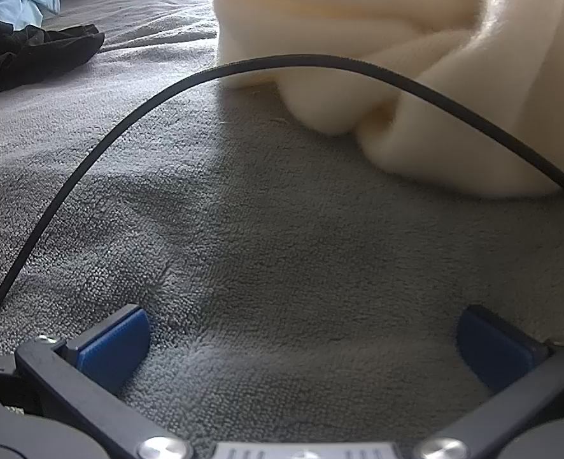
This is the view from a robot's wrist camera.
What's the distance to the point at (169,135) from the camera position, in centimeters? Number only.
24.6
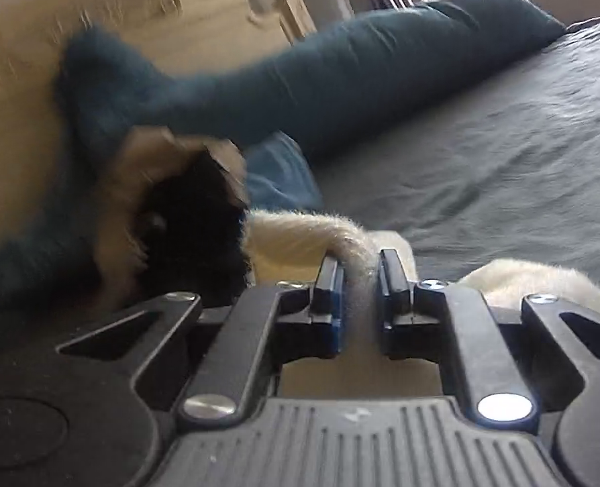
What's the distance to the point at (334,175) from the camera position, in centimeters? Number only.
103.1
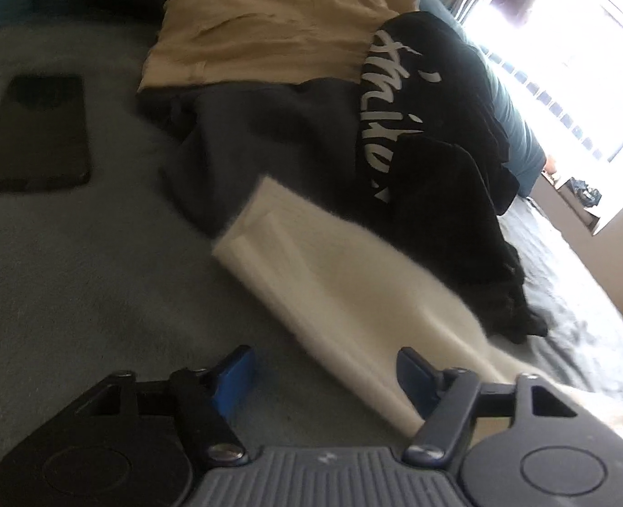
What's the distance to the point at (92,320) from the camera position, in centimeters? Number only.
11.9
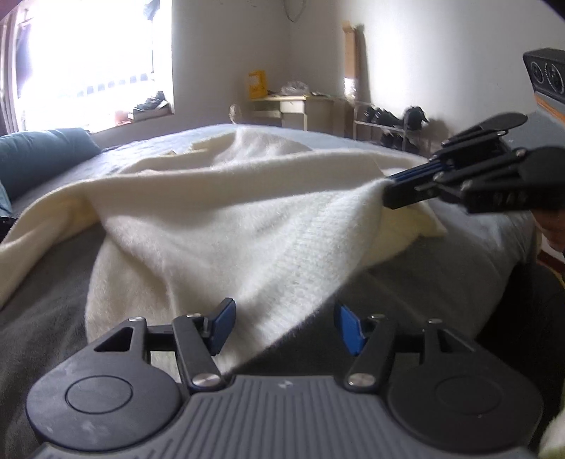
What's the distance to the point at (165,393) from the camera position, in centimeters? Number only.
5.5
